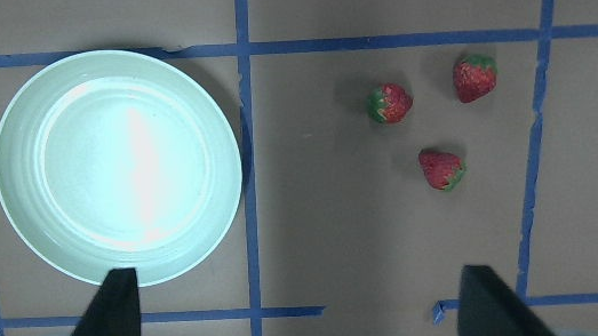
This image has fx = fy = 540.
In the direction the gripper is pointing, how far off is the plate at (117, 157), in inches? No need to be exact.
11 inches.
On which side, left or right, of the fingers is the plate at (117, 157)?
Left.
